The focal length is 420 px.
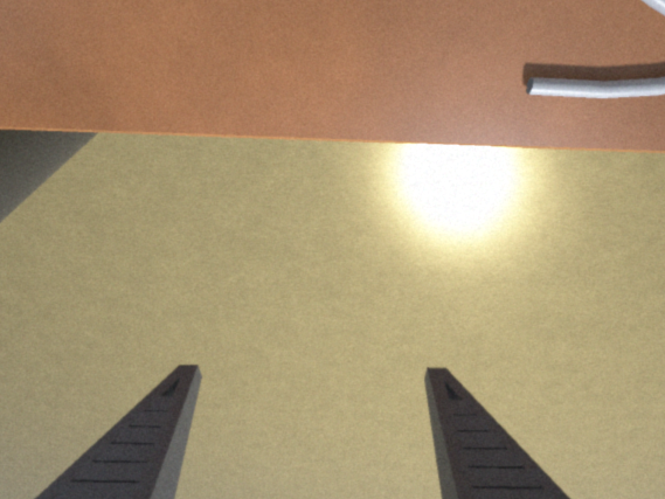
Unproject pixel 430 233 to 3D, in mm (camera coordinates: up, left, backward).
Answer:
(39, -236, -1025)

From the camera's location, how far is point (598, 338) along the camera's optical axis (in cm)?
124.0

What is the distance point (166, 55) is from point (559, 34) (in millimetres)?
145

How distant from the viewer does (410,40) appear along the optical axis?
0.157 meters

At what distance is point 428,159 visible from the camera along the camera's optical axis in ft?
2.965

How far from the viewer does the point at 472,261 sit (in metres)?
1.075

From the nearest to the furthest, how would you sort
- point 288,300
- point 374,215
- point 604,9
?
point 604,9, point 374,215, point 288,300

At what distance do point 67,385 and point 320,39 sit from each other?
5.776ft

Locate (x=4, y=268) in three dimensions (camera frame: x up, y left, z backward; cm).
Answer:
(-5.2, 90.6, -115.8)

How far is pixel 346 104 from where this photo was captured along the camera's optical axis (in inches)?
6.82

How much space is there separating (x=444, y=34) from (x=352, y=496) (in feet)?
7.455

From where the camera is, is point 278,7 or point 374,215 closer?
point 278,7

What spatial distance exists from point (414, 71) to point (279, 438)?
1.771 metres

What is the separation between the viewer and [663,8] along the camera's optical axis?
144mm

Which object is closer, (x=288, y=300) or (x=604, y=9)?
(x=604, y=9)

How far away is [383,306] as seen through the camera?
46.98 inches

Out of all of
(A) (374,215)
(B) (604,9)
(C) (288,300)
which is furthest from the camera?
(C) (288,300)

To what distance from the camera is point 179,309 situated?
4.051 feet

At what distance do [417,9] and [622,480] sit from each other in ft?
7.581

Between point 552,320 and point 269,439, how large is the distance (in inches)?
45.98

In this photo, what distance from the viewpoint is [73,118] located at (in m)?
0.181

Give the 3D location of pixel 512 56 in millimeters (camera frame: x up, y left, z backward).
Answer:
(71, -67, -160)
